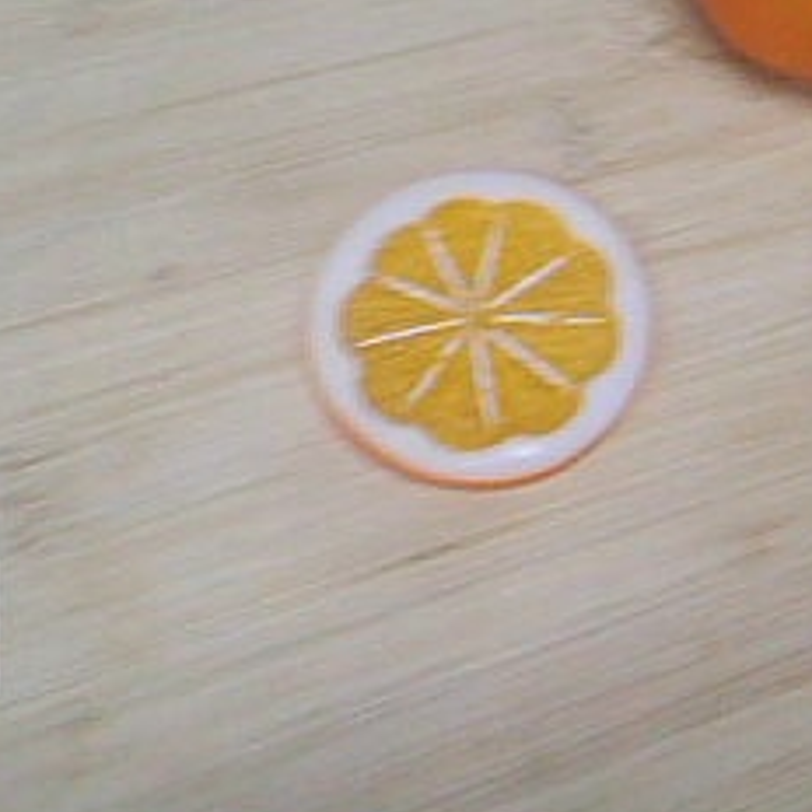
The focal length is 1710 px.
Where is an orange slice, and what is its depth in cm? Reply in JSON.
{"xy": [481, 302], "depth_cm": 28.5}
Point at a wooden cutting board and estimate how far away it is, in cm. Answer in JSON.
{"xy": [379, 775], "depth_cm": 24.5}
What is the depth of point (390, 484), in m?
0.269
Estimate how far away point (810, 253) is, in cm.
30.3
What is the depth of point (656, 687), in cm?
25.6
